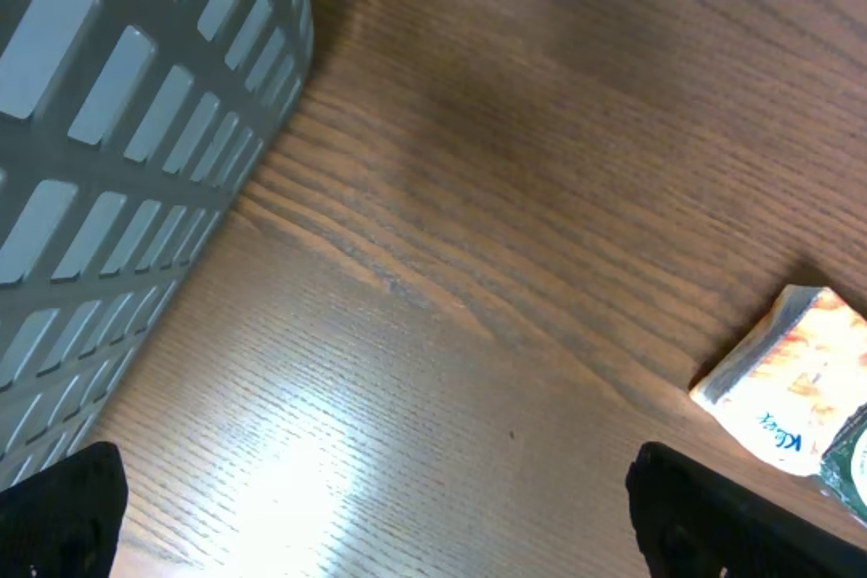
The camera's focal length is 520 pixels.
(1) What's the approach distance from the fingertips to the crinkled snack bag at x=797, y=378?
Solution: 12.0 cm.
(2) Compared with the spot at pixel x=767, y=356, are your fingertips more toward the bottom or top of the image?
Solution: Bottom.
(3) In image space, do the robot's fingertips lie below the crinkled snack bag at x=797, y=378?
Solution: Yes.
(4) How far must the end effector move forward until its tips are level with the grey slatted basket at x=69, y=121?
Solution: 4.9 cm.
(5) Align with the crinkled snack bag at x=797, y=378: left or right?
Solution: Right.
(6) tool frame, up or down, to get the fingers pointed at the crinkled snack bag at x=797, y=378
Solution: Down.
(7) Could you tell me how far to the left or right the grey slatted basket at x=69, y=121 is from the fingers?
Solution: Left 6.7 cm.
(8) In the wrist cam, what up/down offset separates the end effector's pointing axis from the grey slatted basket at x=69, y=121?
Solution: Up 5.5 cm.
